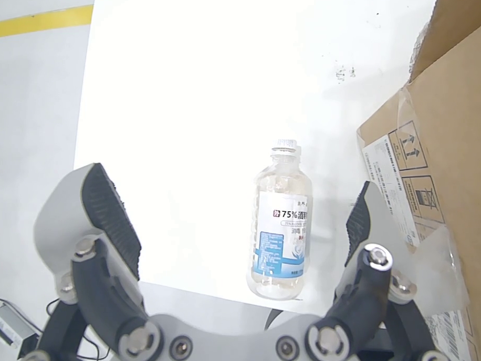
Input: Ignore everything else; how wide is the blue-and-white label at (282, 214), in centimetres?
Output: approx. 5.4cm
